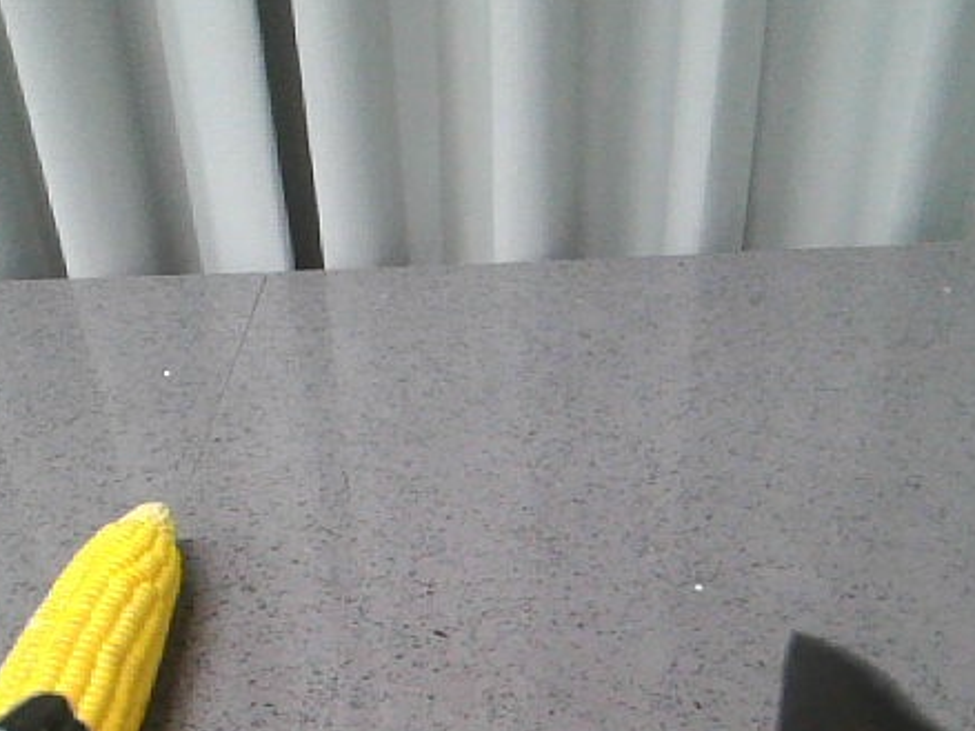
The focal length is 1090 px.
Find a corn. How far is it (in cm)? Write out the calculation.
Location: (89, 645)
Endpoints: (34, 615), (155, 673)
Span in pixels = √((155 - 34)² + (673 - 615)²) = 134 px
Real span ≈ 4.6 cm
Depth = focal length × real span / span in pixels = 1090 × 4.6 / 134 = 37.4 cm
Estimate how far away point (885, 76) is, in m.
0.667
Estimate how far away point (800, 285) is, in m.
0.676
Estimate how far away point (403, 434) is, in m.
0.557
